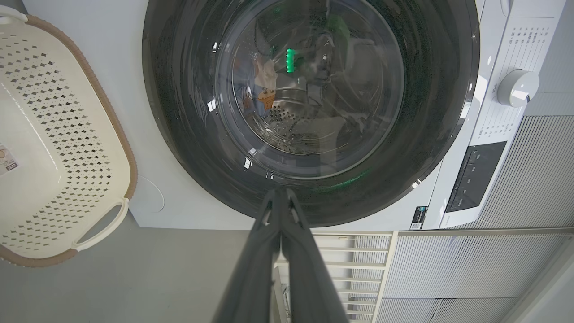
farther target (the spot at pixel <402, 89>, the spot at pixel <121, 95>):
The spot at pixel <121, 95>
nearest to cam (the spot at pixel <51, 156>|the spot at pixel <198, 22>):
The spot at pixel <198, 22>
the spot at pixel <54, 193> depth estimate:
36.2cm
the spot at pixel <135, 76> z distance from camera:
34.3cm
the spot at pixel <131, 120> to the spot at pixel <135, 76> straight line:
8.5cm
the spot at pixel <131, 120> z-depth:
38.5cm
